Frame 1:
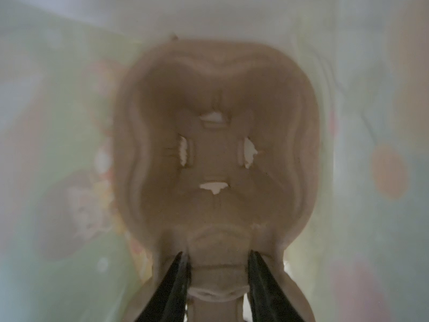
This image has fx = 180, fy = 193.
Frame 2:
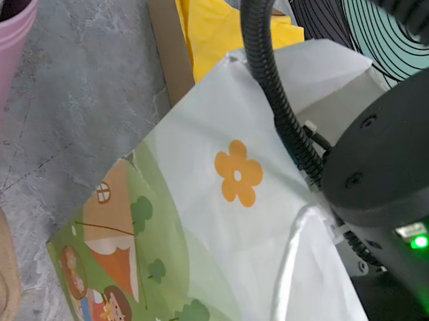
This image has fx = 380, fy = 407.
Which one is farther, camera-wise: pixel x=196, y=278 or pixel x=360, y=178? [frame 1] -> Pixel x=360, y=178
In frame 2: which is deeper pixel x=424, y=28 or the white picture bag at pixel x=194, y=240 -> The white picture bag at pixel x=194, y=240
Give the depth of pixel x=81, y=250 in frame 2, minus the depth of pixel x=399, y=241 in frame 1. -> 9.4 cm
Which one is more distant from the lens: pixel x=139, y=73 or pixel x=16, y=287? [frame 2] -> Pixel x=139, y=73
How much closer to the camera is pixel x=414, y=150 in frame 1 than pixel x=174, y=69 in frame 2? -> 32.4 cm
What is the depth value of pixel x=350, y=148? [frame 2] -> Roughly 12.1 cm
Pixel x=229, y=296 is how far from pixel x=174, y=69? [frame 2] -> Roughly 34.9 cm
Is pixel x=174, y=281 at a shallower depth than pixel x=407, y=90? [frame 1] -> Yes
